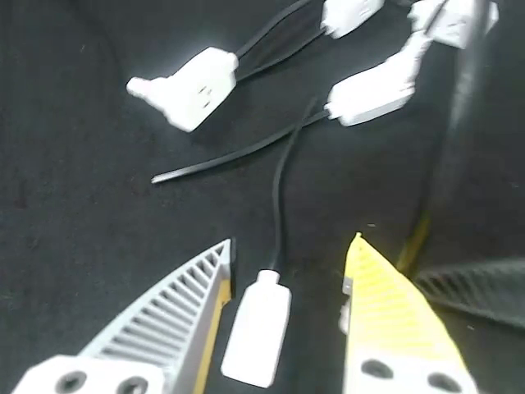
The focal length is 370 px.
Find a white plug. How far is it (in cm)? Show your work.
Location: (186, 96)
Opposite edges: (180, 69), (201, 122)
Size in pixels = √((201 − 180)² + (122 − 69)²) = 57 px
Real size ≈ 3.4 cm
Depth = focal length × real size ÷ size in pixels = 370 × 3.4 ÷ 57 = 22.1 cm
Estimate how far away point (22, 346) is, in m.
0.195
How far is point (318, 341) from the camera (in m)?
0.210
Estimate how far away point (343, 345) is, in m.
0.211
